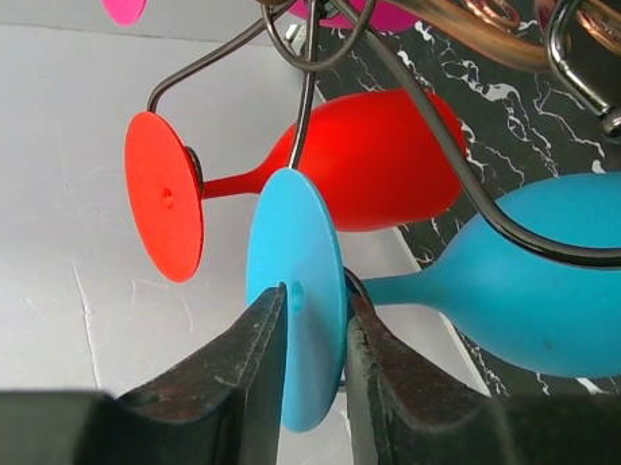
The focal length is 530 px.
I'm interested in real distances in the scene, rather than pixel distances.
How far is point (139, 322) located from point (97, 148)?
0.172 meters

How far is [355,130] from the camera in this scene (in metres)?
0.271

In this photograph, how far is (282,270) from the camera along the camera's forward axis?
16.0cm

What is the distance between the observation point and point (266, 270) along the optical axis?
6.75 inches

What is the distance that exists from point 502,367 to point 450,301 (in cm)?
35.6

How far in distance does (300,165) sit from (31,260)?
25.9 centimetres

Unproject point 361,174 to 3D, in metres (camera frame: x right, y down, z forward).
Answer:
(0.026, -0.030, 0.271)

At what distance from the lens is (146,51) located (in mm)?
582

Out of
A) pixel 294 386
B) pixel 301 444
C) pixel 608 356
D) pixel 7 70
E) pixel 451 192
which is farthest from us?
pixel 7 70

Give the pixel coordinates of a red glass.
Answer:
(357, 159)

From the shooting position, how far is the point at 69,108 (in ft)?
1.621

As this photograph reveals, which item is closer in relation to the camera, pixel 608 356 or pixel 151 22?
pixel 608 356

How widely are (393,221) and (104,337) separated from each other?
0.245 meters

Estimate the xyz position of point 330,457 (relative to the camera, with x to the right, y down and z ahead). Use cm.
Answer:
(1.7, 19.0, 44.4)

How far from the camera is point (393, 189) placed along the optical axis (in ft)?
0.924

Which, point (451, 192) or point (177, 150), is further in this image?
point (451, 192)

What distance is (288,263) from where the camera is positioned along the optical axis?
0.513 ft

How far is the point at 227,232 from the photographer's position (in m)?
0.510
